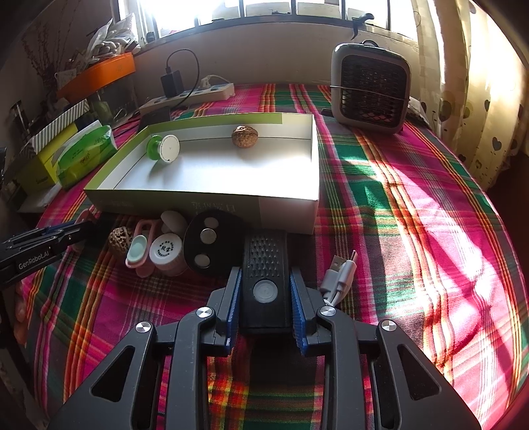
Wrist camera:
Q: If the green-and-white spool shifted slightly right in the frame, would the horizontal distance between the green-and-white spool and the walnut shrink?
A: Yes.
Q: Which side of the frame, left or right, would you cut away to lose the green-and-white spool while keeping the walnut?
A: Left.
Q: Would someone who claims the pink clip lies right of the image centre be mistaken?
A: Yes.
